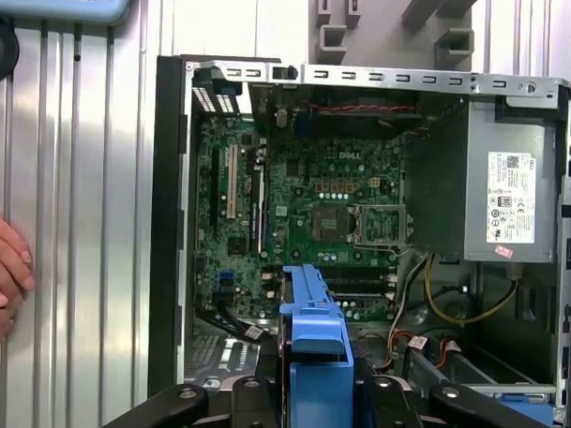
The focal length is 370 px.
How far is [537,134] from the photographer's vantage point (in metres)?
0.32

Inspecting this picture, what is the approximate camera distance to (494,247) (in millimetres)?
316

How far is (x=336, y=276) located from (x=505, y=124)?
23.8 centimetres

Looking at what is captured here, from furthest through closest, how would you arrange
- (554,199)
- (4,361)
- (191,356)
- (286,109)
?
(4,361), (286,109), (191,356), (554,199)

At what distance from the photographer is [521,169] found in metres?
0.32

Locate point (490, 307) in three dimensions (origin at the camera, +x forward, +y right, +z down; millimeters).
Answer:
(402, 224, 102)

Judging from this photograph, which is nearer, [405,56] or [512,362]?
[512,362]

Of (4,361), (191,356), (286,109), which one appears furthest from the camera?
(4,361)

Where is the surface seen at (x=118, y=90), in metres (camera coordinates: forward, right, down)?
(0.465, -0.209, -0.155)

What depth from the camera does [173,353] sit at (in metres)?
0.29

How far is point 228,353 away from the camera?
38.6 centimetres

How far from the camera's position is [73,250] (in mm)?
463

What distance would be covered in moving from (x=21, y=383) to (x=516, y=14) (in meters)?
0.79

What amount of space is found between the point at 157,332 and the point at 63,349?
26.0cm

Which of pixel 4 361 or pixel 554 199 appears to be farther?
pixel 4 361

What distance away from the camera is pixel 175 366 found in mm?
294

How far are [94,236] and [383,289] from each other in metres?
0.36

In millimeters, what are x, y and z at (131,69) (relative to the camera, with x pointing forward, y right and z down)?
(465, -193, -181)

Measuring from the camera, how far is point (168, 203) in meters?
0.29

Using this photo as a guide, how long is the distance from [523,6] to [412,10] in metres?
0.17

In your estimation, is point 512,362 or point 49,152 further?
point 49,152

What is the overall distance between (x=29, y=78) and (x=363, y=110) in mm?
421

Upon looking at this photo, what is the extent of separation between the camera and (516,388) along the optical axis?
12.14 inches
